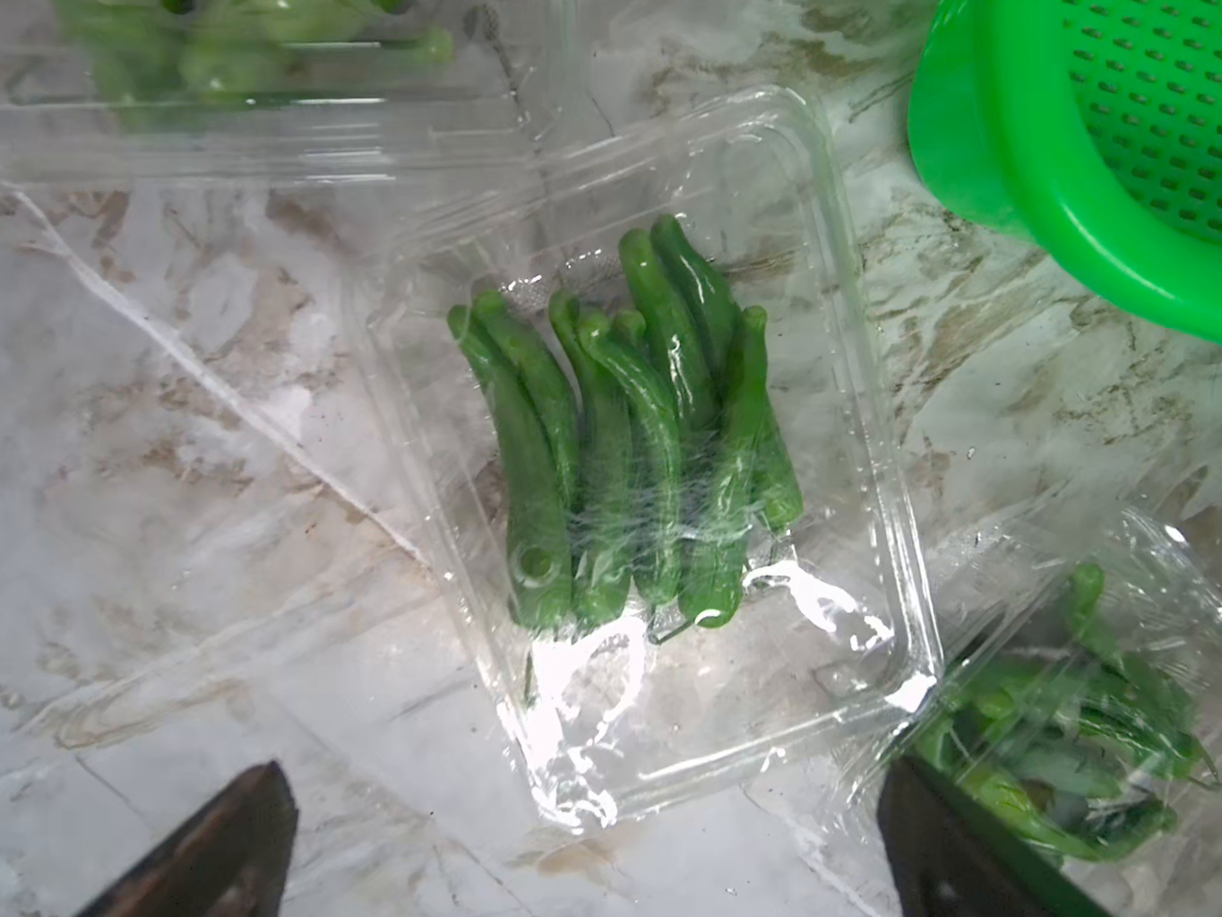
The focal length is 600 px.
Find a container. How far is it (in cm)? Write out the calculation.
Location: (638, 722)
Endpoints: (560, 153), (770, 765)
Size in the image = √((770 - 560)² + (765 - 153)²) = 647 px
True size ≈ 23.8 cm
Depth = focal length · true size / size in the image = 600 · 23.8 / 647 = 22.1 cm
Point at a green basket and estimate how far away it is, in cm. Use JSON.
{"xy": [1187, 98], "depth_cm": 20.9}
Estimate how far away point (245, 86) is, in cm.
15.5
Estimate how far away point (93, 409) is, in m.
0.21
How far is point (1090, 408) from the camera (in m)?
0.23
